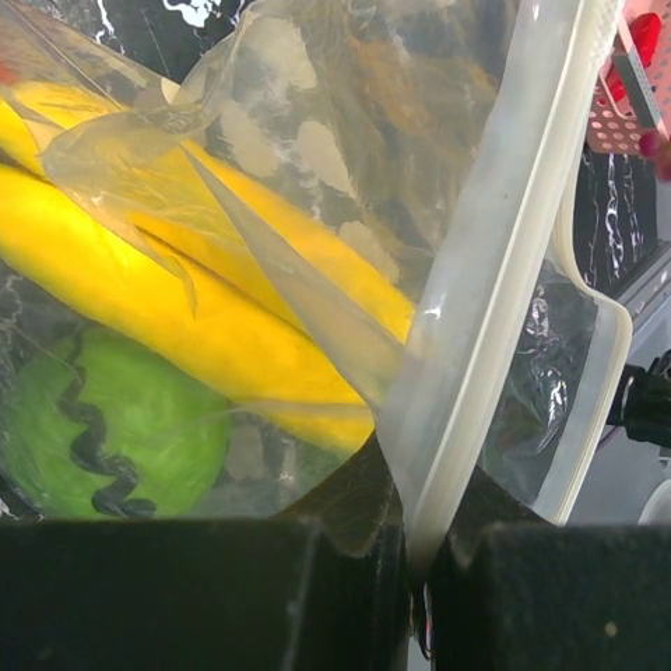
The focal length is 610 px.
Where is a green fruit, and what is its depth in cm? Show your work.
Position in the image: (112, 422)
Edge pixels: (11, 389), (208, 487)
Span in pixels = √((208 - 11)² + (487 - 389)²) = 220 px
Real span ≈ 8.4 cm
Depth = focal length × real span / span in pixels = 610 × 8.4 / 220 = 23.3 cm
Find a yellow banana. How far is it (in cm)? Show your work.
Position in the image: (220, 336)
Edge pixels: (94, 319), (134, 249)
Span in pixels = √((134 - 94)² + (319 - 249)²) = 81 px
Real span ≈ 2.6 cm
Depth = focal length × real span / span in pixels = 610 × 2.6 / 81 = 19.6 cm
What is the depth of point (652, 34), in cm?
57.1
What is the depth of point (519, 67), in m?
0.088
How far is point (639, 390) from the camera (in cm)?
56.4
